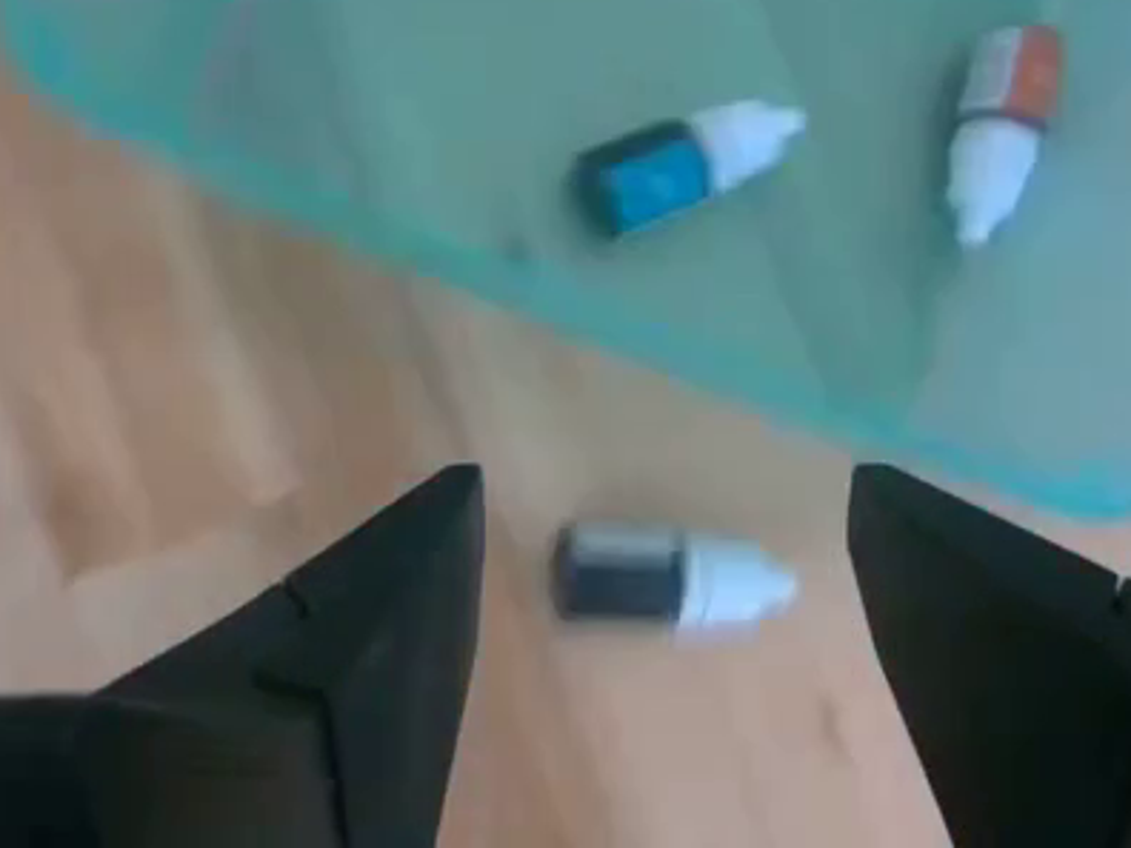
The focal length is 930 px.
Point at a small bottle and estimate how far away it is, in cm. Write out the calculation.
Position in the image: (1012, 89)
Edge pixels: (969, 247), (1029, 27)
Apparent size = sqrt((1029 - 969)**2 + (247 - 27)**2) = 228 px
True size ~ 4.9 cm
Distance = focal length * true size / apparent size = 930 * 4.9 / 228 = 20.0 cm
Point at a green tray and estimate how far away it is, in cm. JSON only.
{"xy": [358, 7], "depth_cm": 19.3}
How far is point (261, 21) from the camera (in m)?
0.190
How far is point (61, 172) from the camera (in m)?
0.181
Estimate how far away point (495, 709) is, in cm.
18.6
